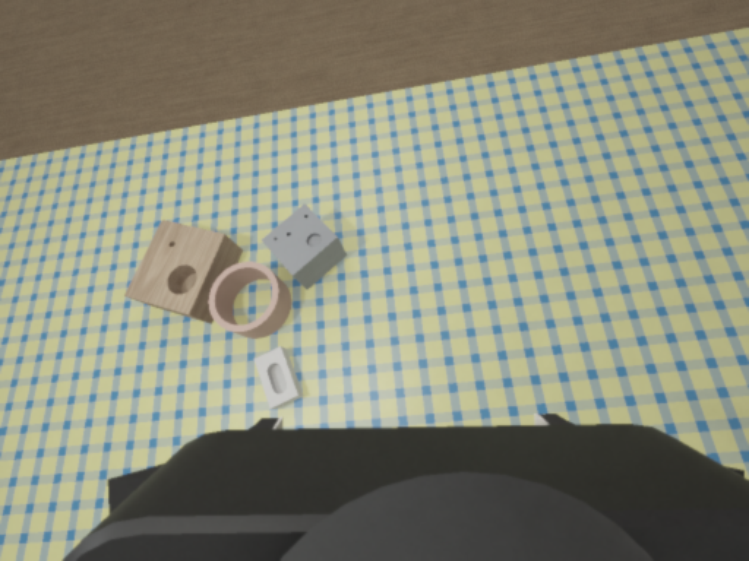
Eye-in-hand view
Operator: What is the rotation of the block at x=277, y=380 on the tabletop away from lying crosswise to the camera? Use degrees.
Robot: about 66°
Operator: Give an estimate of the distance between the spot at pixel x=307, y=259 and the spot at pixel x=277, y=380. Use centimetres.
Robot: about 15.7 cm
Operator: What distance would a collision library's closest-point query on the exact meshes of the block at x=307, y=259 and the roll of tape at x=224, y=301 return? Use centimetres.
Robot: about 1.7 cm
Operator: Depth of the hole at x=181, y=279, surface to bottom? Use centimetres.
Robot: about 3.1 cm
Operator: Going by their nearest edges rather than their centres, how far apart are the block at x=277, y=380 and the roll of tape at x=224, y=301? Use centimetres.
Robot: about 2.7 cm
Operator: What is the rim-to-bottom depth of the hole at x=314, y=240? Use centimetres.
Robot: about 0.7 cm
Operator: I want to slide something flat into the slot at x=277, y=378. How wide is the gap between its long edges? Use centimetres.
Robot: about 1.9 cm
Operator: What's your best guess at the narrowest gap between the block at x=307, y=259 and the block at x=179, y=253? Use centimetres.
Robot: about 5.6 cm
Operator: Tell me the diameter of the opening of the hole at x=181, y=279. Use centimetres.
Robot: about 4.1 cm
